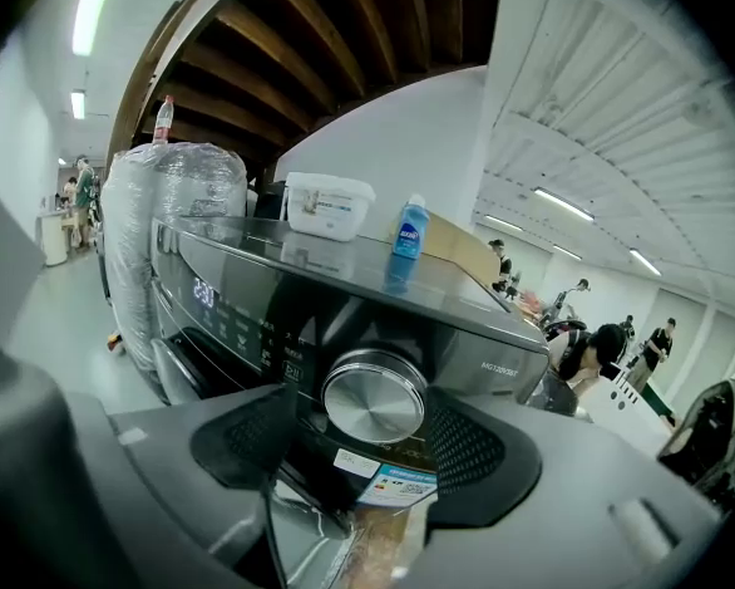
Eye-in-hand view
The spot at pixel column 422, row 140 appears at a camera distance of 47.1 in.
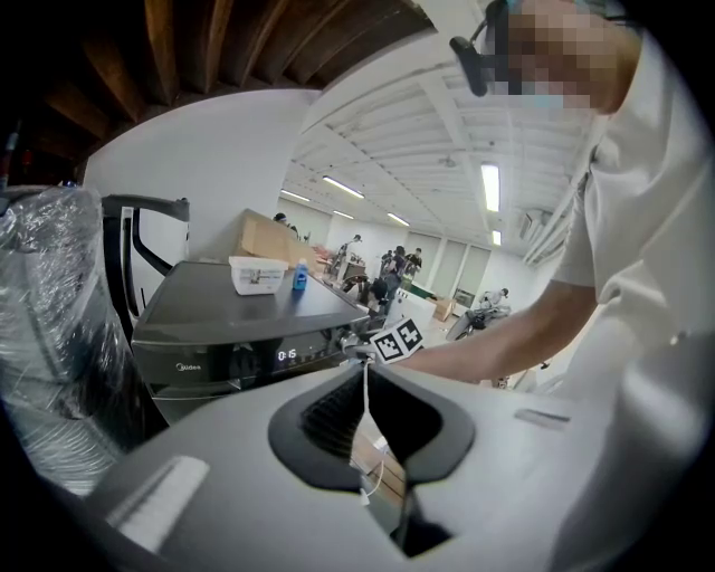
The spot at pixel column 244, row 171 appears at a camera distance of 43.7 in.
